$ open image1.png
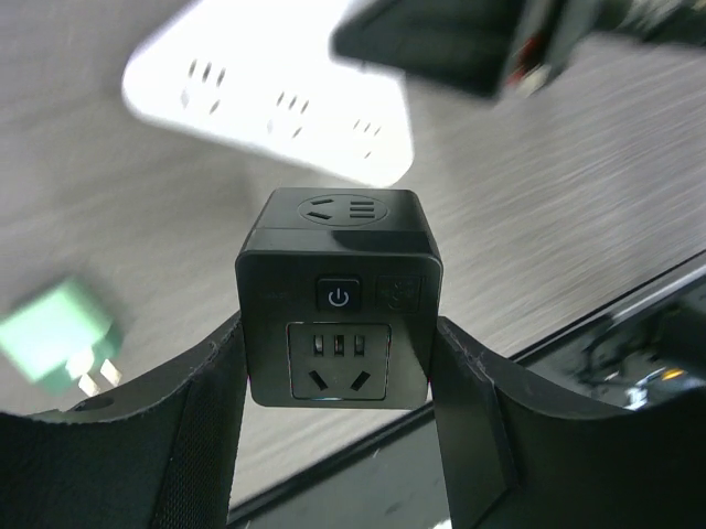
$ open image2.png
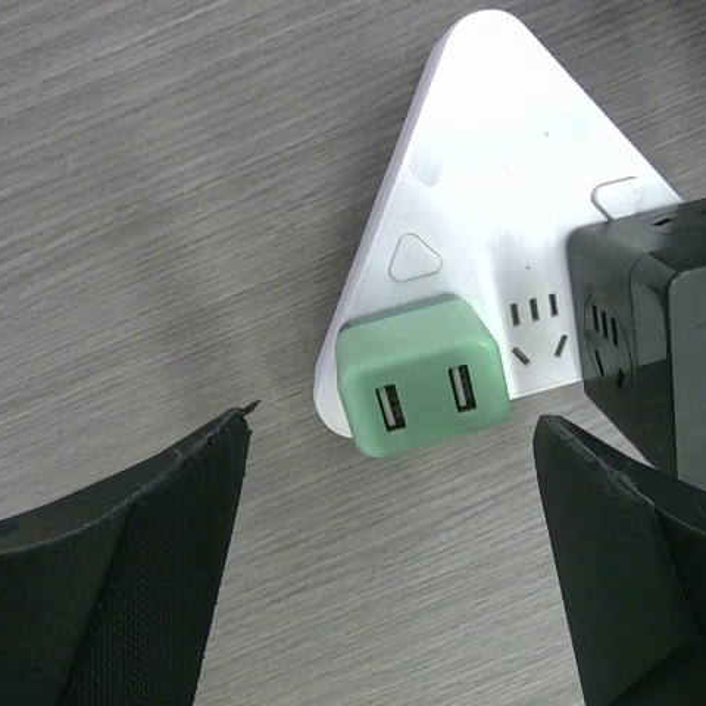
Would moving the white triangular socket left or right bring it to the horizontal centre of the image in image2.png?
Left

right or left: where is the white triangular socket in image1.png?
Left

